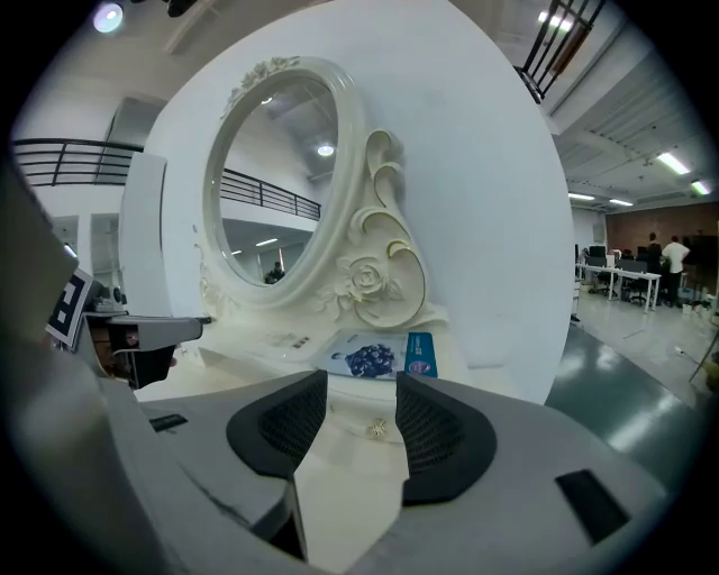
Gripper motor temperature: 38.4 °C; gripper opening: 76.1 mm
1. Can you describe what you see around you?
My gripper's two dark, textured fingers are open in front of a cream dressing table with an ornate carved mirror, and a flat printed packet or booklet lies on its top. A white wall stands behind it. Off to the right is a big open workspace with desks, chairs and people standing in the background.
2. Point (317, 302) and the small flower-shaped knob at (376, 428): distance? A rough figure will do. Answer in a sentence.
It comes to 215 mm.
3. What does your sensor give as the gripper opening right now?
76.1 mm
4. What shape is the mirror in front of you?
Oval.
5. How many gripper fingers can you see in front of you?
I can see two gripper fingers.
